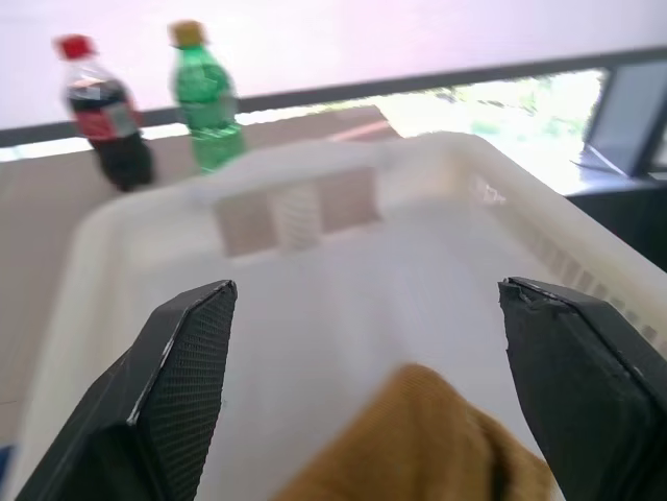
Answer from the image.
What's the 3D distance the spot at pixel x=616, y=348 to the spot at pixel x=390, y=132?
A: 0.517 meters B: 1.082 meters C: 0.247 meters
A
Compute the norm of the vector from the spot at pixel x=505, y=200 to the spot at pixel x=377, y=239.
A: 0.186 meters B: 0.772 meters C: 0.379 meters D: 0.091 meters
D
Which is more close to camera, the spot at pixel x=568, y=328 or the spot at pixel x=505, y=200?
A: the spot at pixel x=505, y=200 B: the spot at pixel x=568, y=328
B
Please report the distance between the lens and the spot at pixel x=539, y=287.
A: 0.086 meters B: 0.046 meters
A
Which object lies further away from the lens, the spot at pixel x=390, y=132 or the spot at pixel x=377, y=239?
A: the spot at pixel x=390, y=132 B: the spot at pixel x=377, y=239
A
